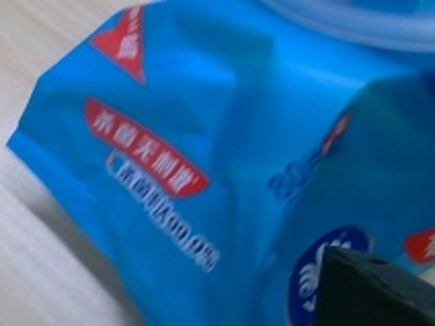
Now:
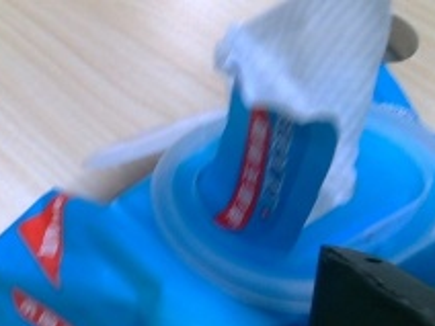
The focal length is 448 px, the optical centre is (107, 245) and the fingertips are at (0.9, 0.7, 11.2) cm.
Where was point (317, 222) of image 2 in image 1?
out of view
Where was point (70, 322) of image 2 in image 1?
[152, 130]
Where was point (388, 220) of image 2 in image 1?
out of view
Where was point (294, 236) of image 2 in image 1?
out of view
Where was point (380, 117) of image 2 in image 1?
out of view
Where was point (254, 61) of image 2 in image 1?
out of view
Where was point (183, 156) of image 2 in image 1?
out of view
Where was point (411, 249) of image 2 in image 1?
out of view
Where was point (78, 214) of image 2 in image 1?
[161, 12]
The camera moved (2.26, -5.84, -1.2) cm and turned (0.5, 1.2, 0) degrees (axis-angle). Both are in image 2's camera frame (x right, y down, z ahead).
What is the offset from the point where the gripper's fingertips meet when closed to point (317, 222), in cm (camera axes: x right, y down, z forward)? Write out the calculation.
Same point in image 1: out of view, so can't triangulate
Estimated depth: about 13.1 cm
Right of the camera = (x - centre x) * depth / focal length = (317 - 107) * 13.1 / 448 = 6.1 cm
Down from the camera = (y - centre y) * depth / focal length = (222 - 245) * 13.1 / 448 = -0.7 cm
From the fingertips = (right, down, depth) - fingertips = (6.1, -0.7, 13.1) - (0.9, 0.7, 11.2) = (5.2, -1.4, 1.9) cm
Between the fingers? no
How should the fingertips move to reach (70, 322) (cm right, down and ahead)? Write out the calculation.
Same point in image 1: (152, 130)
Lens distortion: small
Without the rotation = (152, 130) rotated by (-0.5, -1.2, 0) degrees = (142, 134)
Parallax in y = 134 - 322 = -188 px
Pixels from centre = 134 - 245 = -111 px
Depth = (focal length * move down - pixels from centre * move ahead) / parallax = (448 * (-5.84) - (-111) * (-1.2)) / (-188) = (-2616.32 - 133.2) / (-188) = -2749.52 / (-188) = 14.6 cm
Right of the camera = (x - centre x) * depth / focal length = (70 - 107) * 14.6 / 448 = -1.2 cm
Down from the camera = (y - centre y) * depth / focal length = (322 - 245) * 14.6 / 448 = 2.5 cm
From the fingertips = (right, down, depth) - fingertips = (-1.2, 2.5, 14.6) - (0.9, 0.7, 11.2) = (-2.1, 1.8, 3.4) cm
Between the fingers? no
